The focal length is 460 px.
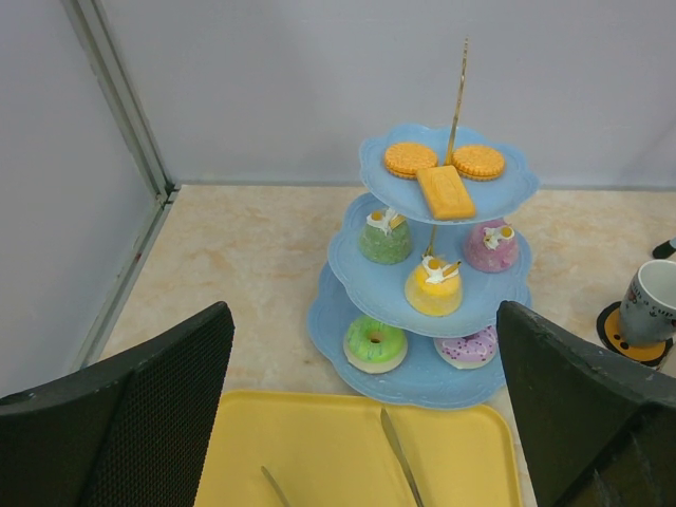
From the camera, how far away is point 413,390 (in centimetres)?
47.0

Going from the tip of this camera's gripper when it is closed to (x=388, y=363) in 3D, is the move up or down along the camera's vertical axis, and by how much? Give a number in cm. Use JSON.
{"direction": "down", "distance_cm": 9.6}

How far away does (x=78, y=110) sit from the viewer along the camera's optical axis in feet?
1.938

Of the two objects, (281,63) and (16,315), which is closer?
(16,315)

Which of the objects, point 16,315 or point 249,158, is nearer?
point 16,315

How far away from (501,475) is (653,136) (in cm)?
55.2

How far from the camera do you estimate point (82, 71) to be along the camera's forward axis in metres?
0.596

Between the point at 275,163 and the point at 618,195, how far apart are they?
0.537 meters

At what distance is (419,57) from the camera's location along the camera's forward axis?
0.601 metres

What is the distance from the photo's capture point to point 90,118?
2.008 feet

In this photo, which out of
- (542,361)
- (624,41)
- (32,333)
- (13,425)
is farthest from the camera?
(624,41)

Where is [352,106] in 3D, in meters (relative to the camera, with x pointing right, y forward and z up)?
(0.021, 0.658, 0.213)

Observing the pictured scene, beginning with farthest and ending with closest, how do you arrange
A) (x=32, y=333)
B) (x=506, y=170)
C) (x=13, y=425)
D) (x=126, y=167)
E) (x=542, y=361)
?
(x=126, y=167), (x=32, y=333), (x=506, y=170), (x=542, y=361), (x=13, y=425)

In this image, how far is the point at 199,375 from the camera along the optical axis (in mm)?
120

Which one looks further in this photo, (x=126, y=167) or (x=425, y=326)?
(x=126, y=167)

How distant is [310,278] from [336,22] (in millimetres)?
328

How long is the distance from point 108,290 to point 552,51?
0.679 m

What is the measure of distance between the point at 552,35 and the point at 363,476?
0.566m

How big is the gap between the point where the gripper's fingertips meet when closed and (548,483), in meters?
0.070

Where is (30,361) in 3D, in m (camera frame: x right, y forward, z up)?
(-0.336, 0.514, -0.118)

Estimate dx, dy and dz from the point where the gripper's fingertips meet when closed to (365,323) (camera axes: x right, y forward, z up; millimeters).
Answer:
(22, 346, -57)

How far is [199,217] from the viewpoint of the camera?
691 millimetres

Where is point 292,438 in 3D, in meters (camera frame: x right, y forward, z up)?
(-0.045, 0.450, -0.182)

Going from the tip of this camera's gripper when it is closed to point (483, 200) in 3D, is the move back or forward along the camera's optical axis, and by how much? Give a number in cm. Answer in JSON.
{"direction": "forward", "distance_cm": 22.2}

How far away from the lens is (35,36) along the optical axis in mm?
519

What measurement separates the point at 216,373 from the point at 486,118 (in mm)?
622

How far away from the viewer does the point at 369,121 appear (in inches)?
26.48
